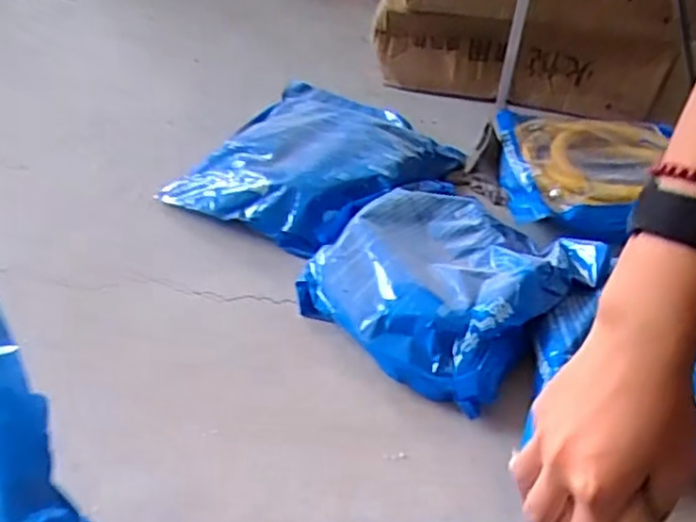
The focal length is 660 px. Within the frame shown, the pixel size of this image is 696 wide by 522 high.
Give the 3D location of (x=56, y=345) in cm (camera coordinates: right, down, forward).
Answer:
(-27.1, 7.8, 60.3)

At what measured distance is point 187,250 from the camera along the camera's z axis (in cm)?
70.8

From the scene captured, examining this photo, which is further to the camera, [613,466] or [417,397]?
[417,397]

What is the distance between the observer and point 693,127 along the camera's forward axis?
0.308 meters

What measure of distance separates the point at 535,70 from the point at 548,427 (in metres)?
0.720

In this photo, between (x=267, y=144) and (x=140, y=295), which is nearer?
(x=140, y=295)

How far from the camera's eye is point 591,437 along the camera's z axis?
1.068 ft

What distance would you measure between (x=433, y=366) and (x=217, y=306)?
226 millimetres

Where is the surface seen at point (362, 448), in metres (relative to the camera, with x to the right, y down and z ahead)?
(0.012, 0.157, 0.551)

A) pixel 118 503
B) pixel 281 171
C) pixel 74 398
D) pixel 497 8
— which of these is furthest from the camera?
pixel 497 8

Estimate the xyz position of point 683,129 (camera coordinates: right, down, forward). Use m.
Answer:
(0.158, -0.062, 0.316)

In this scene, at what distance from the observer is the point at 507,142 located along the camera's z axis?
0.856m

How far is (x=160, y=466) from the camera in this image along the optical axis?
52.7 cm

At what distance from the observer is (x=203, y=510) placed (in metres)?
0.508

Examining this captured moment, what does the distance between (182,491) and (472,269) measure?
1.106 feet

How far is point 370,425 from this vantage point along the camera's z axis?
56.8 centimetres

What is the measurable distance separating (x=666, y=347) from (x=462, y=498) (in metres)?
0.267

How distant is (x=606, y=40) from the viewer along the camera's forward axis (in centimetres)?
89.3

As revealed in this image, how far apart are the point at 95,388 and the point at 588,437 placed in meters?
0.416

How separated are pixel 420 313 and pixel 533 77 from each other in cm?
52.7

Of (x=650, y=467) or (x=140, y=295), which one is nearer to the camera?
(x=650, y=467)

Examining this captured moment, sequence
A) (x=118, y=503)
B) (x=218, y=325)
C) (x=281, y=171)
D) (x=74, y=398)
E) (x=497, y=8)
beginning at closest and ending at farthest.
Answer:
(x=118, y=503), (x=74, y=398), (x=218, y=325), (x=281, y=171), (x=497, y=8)

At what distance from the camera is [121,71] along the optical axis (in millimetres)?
1189
